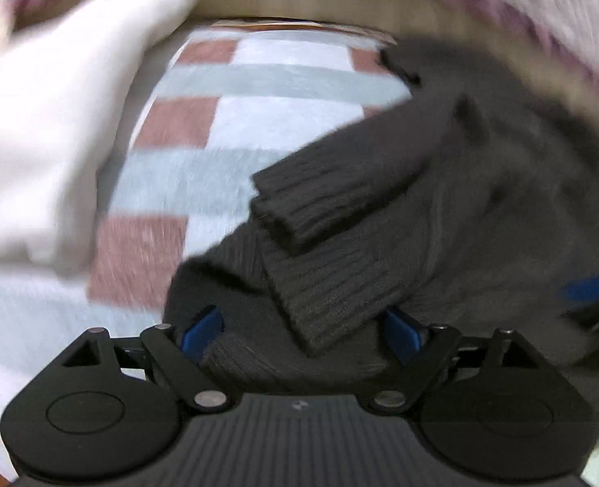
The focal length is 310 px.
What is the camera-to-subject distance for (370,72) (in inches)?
11.16

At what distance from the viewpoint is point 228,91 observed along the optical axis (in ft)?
0.803

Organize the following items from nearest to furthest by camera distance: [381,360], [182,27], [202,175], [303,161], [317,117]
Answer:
[381,360]
[303,161]
[202,175]
[317,117]
[182,27]

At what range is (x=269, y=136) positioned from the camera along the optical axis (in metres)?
0.225

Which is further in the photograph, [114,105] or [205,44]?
[205,44]

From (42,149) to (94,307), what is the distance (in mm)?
101

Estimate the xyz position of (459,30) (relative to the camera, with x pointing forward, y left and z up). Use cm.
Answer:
(33.1, -24.2, 31.9)

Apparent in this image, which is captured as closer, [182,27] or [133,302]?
[133,302]

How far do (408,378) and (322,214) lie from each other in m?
0.102

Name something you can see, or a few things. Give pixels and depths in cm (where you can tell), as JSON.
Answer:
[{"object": "long white garment", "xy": [36, 121]}, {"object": "ribbed cuff", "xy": [286, 207], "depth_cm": 15.6}, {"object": "dark grey ribbed-knit sweater", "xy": [438, 215]}]

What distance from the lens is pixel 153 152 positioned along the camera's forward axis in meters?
0.208

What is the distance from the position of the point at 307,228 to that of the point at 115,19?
0.242m

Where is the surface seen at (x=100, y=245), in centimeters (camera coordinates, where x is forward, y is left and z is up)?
(17.1, 13.1, -0.2)

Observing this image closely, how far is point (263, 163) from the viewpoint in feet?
0.697

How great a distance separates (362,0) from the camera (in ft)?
1.031

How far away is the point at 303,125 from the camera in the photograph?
234mm

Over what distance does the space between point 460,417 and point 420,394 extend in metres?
0.013

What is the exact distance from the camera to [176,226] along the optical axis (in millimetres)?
184
